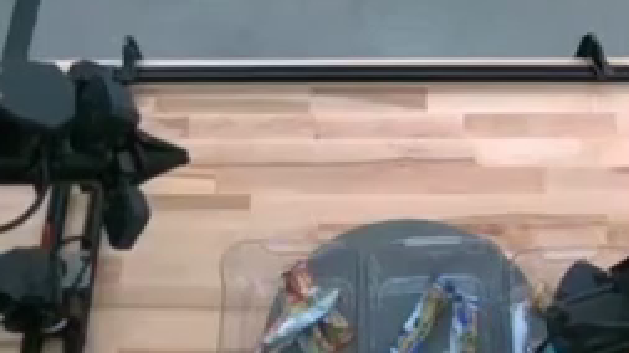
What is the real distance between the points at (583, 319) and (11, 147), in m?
0.495
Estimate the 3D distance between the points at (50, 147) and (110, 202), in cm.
6.7
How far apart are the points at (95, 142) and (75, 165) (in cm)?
3.1
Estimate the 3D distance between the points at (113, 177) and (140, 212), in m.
0.062
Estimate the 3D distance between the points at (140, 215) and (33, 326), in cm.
36.7
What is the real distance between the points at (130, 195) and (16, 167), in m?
0.094
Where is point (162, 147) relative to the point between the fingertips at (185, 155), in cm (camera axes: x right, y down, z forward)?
-1.6, -0.6, -2.3
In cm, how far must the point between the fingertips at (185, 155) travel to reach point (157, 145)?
3.5
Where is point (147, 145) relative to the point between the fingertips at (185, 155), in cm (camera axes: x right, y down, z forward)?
-2.8, -0.8, -3.3
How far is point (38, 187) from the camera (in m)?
0.696
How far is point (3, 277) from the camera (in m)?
0.889
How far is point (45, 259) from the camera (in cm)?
92.2
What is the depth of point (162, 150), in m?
0.766
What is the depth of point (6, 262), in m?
0.898
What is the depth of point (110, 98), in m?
0.666
